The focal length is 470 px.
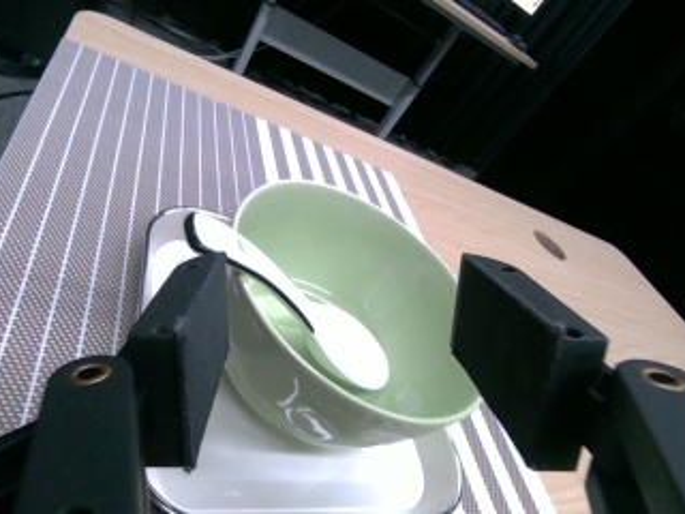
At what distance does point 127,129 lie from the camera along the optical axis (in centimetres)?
28.4

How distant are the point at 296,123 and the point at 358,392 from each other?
0.959 feet

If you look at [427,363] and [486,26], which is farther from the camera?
[486,26]

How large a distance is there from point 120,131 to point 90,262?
0.114 metres

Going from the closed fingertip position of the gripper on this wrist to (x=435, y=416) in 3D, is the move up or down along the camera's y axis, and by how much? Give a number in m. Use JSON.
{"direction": "down", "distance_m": 0.055}

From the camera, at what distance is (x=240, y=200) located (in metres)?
0.301

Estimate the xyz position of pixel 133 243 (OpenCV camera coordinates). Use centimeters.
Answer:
(-10.5, -0.7, 22.5)

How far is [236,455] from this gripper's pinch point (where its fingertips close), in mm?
103

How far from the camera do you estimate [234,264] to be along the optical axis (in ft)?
0.471

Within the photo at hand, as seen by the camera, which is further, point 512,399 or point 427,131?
point 427,131

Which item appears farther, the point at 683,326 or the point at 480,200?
the point at 683,326

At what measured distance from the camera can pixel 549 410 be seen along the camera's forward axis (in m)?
0.076

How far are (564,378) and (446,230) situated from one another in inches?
15.07

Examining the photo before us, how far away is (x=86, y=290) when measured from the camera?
7.55 inches

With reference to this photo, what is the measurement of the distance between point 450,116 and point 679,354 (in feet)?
7.465

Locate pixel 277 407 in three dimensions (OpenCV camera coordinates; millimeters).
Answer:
(-23, 53, 163)

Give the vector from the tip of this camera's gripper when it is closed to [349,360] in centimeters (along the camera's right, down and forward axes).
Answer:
(0.4, 4.0, 9.9)

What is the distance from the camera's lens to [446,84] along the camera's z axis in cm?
251.2

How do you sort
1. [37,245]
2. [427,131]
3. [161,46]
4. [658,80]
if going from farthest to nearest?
[427,131] → [658,80] → [161,46] → [37,245]

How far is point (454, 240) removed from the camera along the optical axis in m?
0.446

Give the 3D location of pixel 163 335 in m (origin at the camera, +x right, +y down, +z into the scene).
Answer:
(-0.027, 0.012, 0.067)

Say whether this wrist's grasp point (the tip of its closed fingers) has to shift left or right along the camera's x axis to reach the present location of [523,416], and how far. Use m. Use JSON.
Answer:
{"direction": "right", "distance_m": 0.031}

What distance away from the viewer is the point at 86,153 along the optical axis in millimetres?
250

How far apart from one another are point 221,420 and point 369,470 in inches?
2.86

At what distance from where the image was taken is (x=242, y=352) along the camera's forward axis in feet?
0.522

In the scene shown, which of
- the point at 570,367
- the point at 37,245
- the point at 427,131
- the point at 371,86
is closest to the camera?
the point at 570,367

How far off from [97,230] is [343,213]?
0.397 feet
